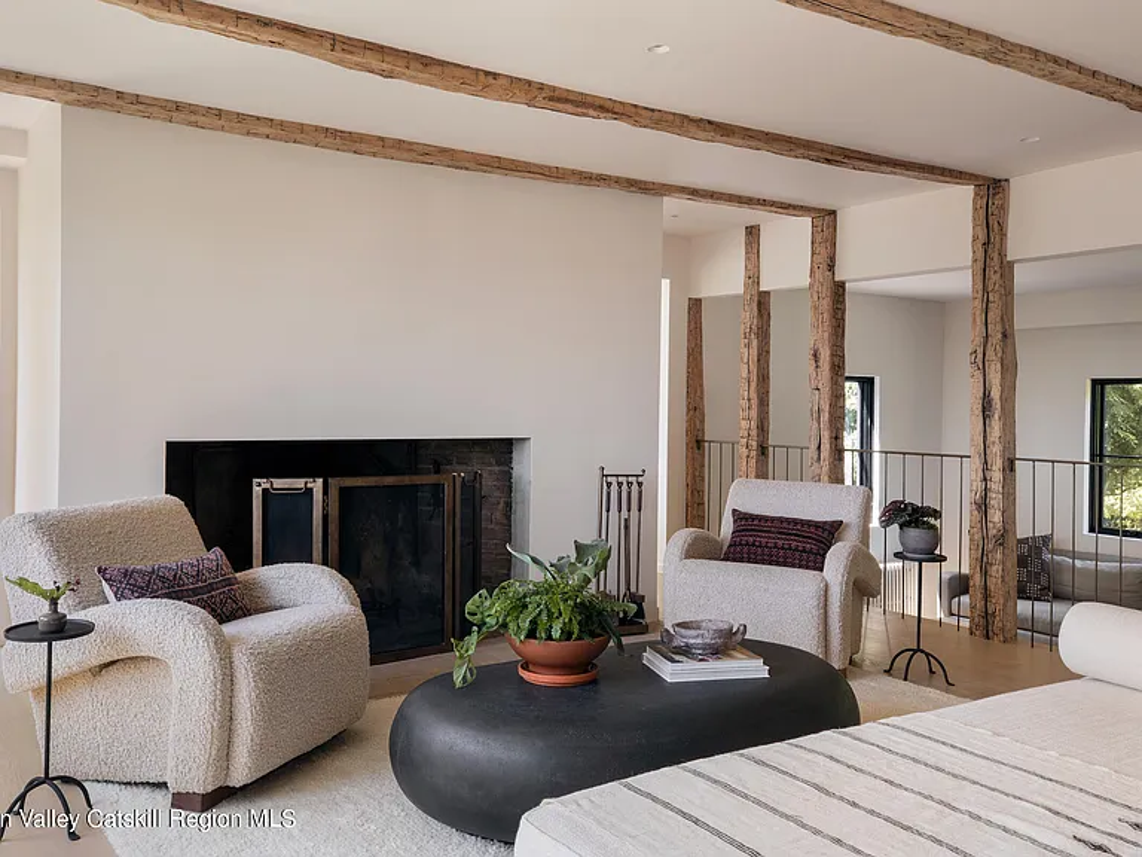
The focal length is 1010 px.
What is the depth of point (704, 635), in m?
3.074
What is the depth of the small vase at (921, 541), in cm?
471.1
